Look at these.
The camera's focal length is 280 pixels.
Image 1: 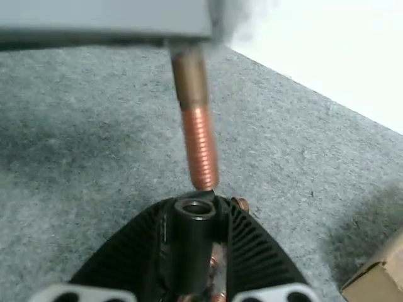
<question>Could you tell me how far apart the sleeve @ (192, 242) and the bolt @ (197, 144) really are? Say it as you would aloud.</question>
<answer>four centimetres</answer>
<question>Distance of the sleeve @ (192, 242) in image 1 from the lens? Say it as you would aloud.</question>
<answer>eleven centimetres</answer>
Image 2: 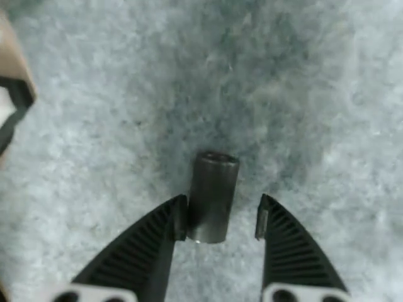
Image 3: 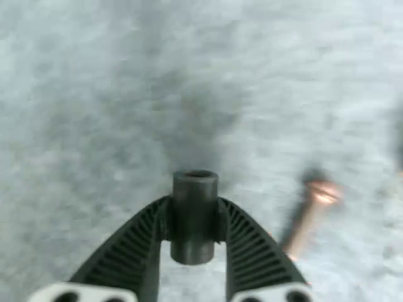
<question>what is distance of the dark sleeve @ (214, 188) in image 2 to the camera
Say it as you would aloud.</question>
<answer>eleven centimetres</answer>
